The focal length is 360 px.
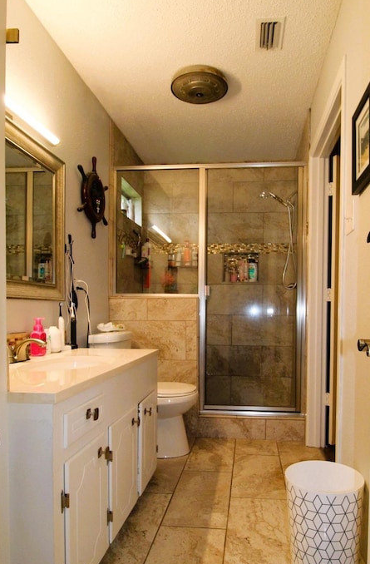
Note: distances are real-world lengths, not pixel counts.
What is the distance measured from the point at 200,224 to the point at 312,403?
175cm

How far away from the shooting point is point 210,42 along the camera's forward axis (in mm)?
2164

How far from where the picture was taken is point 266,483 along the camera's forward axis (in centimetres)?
197

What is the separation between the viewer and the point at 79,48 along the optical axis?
7.42ft

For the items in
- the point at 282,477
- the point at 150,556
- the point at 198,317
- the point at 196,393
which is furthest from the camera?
the point at 198,317

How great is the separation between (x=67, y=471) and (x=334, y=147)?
97.4 inches

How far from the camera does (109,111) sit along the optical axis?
9.61 ft

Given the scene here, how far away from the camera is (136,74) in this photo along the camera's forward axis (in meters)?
2.47

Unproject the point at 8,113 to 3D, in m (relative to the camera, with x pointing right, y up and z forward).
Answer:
(-0.78, 0.74, 1.73)

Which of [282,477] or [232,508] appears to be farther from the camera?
[282,477]

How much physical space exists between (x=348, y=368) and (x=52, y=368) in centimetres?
129

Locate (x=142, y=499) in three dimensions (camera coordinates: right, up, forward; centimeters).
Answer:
(-23, -117, 182)

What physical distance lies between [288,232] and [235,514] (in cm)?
242

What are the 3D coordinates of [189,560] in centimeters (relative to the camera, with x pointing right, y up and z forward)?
(2, -113, 134)

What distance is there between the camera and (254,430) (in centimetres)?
274

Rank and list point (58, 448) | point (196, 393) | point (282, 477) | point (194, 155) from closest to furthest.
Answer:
point (58, 448) < point (282, 477) < point (196, 393) < point (194, 155)

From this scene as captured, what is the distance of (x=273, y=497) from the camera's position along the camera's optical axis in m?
1.80

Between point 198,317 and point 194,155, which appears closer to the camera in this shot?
point 198,317

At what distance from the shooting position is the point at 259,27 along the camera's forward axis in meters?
2.03

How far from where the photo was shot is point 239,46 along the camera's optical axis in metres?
2.17

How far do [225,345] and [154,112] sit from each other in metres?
2.02

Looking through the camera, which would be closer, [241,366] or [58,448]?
[58,448]

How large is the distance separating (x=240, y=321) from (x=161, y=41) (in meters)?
2.15
